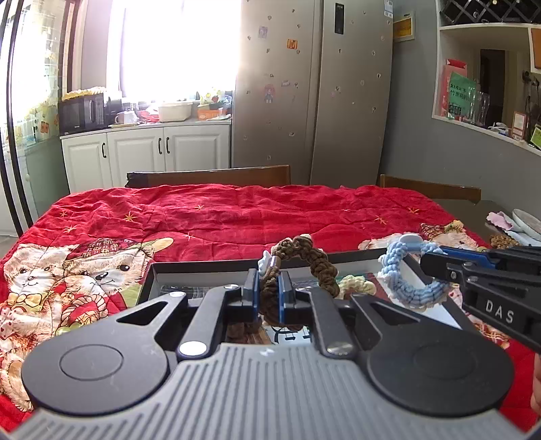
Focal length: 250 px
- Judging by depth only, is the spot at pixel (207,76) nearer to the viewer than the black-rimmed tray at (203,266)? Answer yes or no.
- no
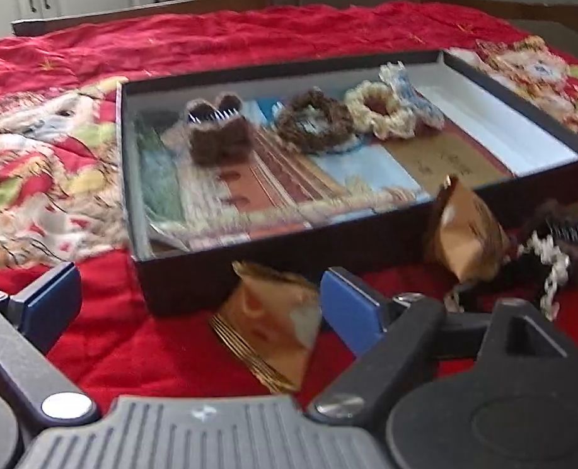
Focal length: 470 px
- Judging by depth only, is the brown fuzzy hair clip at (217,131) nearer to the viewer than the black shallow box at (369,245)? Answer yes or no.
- no
